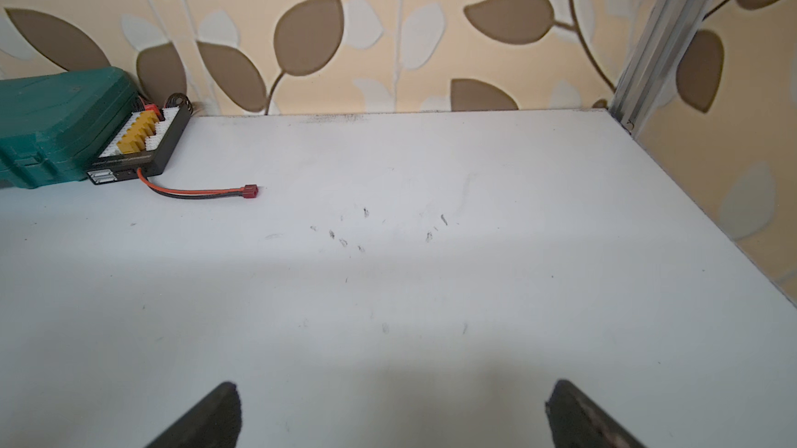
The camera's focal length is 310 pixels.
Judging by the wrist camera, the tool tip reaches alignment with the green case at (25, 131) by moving up.
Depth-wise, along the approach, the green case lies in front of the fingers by 24.6 centimetres.
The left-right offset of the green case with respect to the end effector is 36.3 centimetres to the left.
